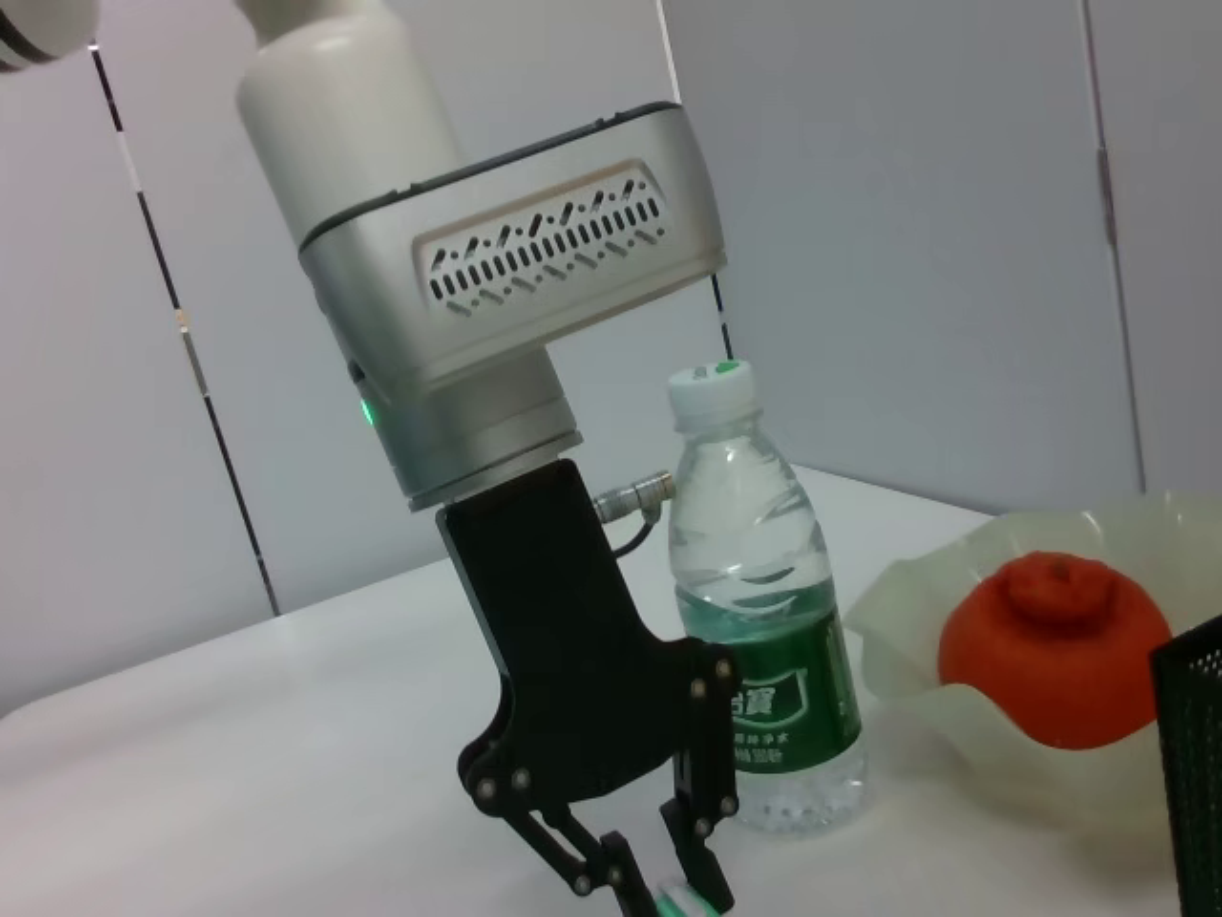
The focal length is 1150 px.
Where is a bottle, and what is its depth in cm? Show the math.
Location: (755, 612)
Opposite edges: (710, 365), (802, 833)
Span in pixels = √((802 - 710)² + (833 - 365)²) = 477 px
Physical span ≈ 18.2 cm
Distance from the camera = focal length × physical span / span in pixels = 1150 × 18.2 / 477 = 43.9 cm
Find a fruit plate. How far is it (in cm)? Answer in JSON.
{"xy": [917, 612], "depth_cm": 51.2}
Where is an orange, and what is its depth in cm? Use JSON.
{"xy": [1051, 640], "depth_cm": 44.6}
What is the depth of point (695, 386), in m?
0.409
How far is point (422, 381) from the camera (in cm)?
28.8
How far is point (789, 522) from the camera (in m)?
0.421
